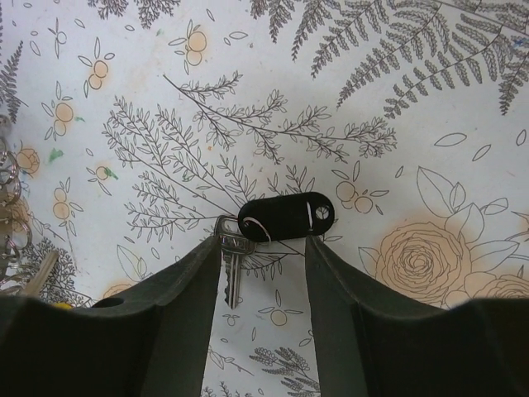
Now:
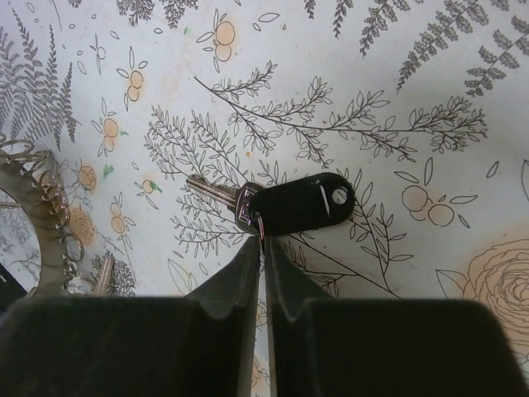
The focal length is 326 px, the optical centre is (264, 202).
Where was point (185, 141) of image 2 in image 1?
[148, 132]
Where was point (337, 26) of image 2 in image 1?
[295, 52]
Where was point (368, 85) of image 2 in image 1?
[315, 101]
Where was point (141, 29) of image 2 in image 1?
[111, 23]
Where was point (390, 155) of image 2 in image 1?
[329, 156]
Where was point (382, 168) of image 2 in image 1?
[322, 166]
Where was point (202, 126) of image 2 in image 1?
[166, 120]
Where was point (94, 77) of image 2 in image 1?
[50, 60]
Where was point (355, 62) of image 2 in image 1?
[306, 82]
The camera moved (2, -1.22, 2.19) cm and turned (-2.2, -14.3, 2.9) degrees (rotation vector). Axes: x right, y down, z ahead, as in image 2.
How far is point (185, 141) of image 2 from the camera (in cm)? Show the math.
Match in image 1: (148, 132)
Lens distortion: small
Without the rotation = (148, 132) rotated by (2.2, 14.3, -2.9) degrees = (230, 127)
Disparity in x = 230 - 185 = 45 px
Pixels from centre = 230 - 264 = -34 px
Depth = (focal length * move right - pixels from centre * move ahead) / disparity = (326 * 2 - (-34) * 2.19) / 45 = (652 - (-74.46)) / 45 = 726.46 / 45 = 16.1 cm
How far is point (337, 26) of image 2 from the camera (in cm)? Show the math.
Match in image 1: (295, 52)
Lens distortion: small
Without the rotation = (295, 52) rotated by (2.2, 14.3, -2.9) degrees = (374, 24)
Disparity in x = 374 - 337 = 37 px
Pixels from centre = 374 - 264 = 110 px
Depth = (focal length * move right - pixels from centre * move ahead) / disparity = (326 * 2 - 110 * 2.19) / 37 = (652 - 240.9) / 37 = 411.1 / 37 = 11.1 cm
